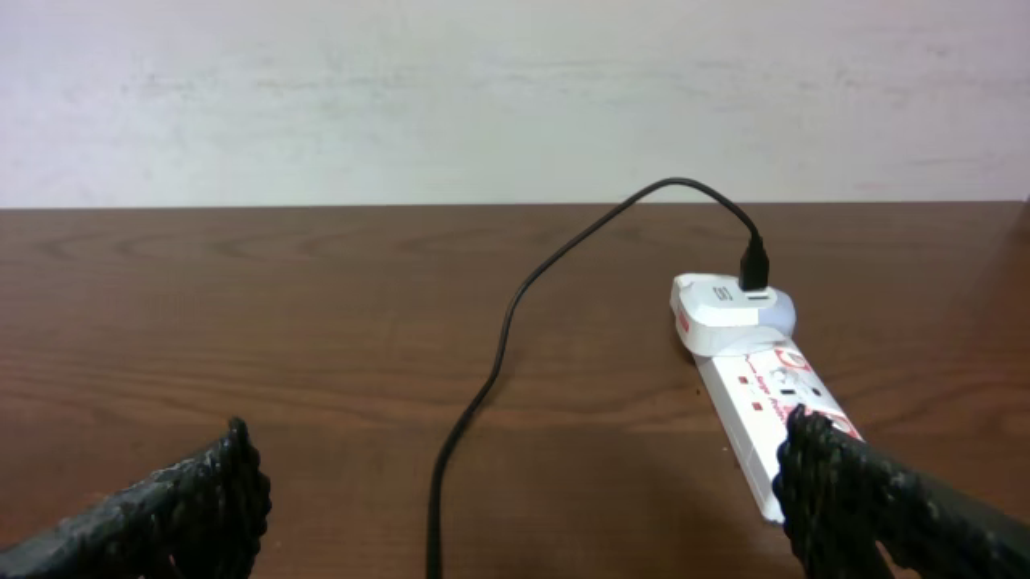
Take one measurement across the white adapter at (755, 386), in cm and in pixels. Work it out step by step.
Physical size ≈ 6.2 cm
Opposite edges: (715, 405), (807, 363)
Size in pixels = sqrt((807 - 715)^2 + (405 - 363)^2) = 101 px
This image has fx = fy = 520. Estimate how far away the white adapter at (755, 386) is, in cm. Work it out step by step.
Distance = focal length * physical size / size in pixels = 520 * 6.2 / 101 = 31.9 cm
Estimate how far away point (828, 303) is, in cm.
42.1
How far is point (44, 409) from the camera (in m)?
0.344
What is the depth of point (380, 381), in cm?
35.6
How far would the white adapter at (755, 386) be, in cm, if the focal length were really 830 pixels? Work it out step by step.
Distance = focal length * physical size / size in pixels = 830 * 6.2 / 101 = 51.0 cm
